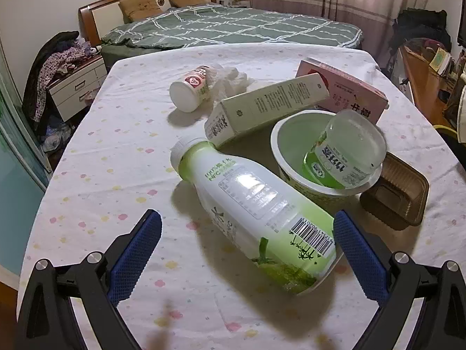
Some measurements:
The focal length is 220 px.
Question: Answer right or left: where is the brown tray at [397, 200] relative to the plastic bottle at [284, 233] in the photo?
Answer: Right

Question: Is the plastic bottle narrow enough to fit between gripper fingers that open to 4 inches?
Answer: Yes

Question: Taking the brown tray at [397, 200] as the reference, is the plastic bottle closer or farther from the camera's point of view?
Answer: Closer

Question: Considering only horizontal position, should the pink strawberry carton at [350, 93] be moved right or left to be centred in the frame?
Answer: Left

